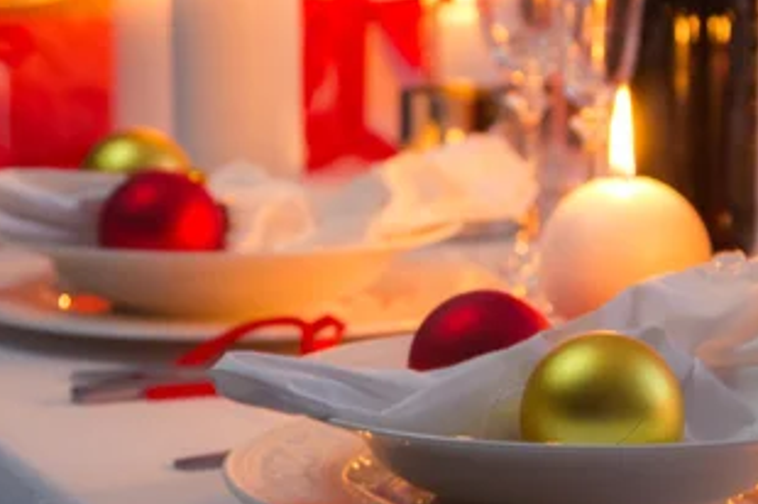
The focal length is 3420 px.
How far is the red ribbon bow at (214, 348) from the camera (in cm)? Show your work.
Opposite edges: (140, 394), (335, 315)
Real span ≈ 8.9 cm
Span in the image = √((335 - 140)² + (394 - 315)²) = 210 px
Distance from the camera = focal length · real span / span in the image = 3420 · 8.9 / 210 = 144.9 cm
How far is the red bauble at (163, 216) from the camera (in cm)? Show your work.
Opposite edges: (97, 216), (229, 221)
Real span ≈ 6.0 cm
Span in the image = √((229 - 97)² + (221 - 216)²) = 132 px
Distance from the camera = focal length · real span / span in the image = 3420 · 6.0 / 132 = 155.5 cm
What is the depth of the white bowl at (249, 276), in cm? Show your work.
Opposite edges: (42, 252), (459, 226)
Real span ≈ 18.2 cm
Span in the image = √((459 - 42)² + (252 - 226)²) = 418 px
Distance from the camera = focal length · real span / span in the image = 3420 · 18.2 / 418 = 148.9 cm
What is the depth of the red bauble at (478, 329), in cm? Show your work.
Opposite edges: (407, 362), (546, 317)
Real span ≈ 5.5 cm
Span in the image = √((546 - 407)² + (362 - 317)²) = 146 px
Distance from the camera = focal length · real span / span in the image = 3420 · 5.5 / 146 = 128.8 cm
